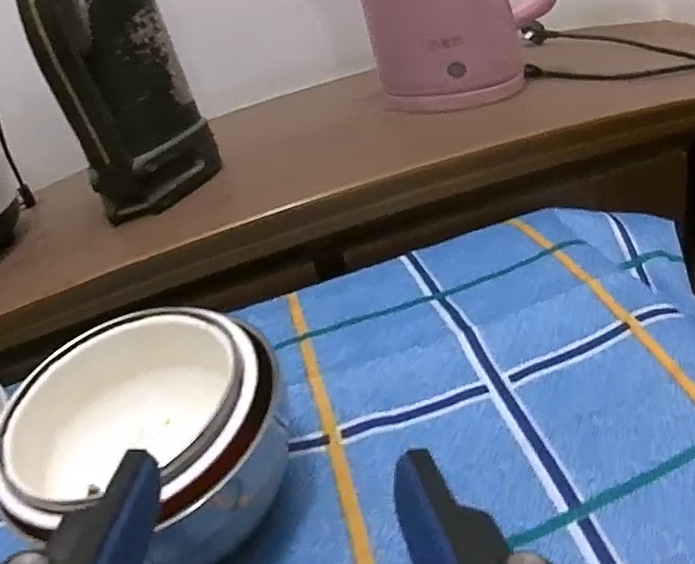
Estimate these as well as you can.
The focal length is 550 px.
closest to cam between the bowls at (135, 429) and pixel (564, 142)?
bowls at (135, 429)
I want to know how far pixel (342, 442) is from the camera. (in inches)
9.2
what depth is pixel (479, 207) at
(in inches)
15.0
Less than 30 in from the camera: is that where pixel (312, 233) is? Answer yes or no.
Yes.
